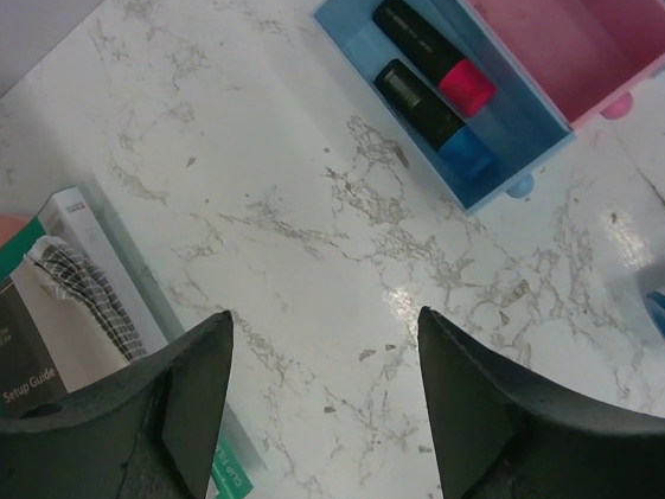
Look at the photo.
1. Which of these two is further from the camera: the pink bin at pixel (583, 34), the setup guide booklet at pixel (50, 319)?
That's the setup guide booklet.
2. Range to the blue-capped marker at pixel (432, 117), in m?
Maybe 0.338 metres.
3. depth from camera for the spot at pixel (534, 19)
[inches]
12.9 inches, roughly.
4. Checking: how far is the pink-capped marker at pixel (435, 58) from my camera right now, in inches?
It's roughly 13.1 inches from the lens.
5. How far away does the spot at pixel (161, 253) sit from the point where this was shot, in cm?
I'd estimate 43.2 centimetres.
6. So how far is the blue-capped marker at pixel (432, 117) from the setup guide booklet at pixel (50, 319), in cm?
I get 36.6 centimetres.
